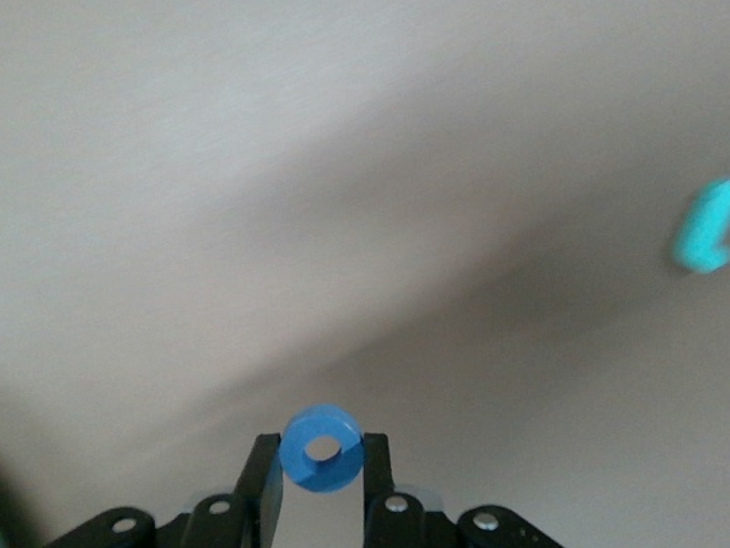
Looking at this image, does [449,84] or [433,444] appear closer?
[449,84]

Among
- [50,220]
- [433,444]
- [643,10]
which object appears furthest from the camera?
[433,444]

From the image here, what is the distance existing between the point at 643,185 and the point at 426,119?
0.278 ft

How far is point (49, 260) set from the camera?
0.204 metres

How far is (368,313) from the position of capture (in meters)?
0.209

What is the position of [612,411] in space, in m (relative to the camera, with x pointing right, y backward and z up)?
(0.103, -0.220, -0.057)

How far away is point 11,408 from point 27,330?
0.126ft

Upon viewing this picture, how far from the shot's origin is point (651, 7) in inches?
7.04

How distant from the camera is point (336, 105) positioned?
188 millimetres

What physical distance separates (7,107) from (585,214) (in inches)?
8.65

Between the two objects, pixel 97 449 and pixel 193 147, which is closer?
pixel 193 147

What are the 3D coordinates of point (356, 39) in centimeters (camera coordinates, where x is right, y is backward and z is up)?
(-0.3, -18.2, 8.3)

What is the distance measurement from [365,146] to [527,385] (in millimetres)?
117

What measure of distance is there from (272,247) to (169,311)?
5.1cm

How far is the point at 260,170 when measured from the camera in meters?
0.194

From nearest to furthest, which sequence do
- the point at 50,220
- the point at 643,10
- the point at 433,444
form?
the point at 643,10 < the point at 50,220 < the point at 433,444

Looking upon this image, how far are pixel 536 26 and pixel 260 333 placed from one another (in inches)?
6.04

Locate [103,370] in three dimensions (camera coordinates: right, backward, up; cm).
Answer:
(-11.0, -21.6, -4.1)

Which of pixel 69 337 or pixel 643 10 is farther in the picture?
pixel 69 337

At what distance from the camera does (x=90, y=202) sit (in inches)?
7.78

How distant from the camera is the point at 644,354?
21.3cm

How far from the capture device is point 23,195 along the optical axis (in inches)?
7.77

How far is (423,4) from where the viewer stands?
17.9 cm
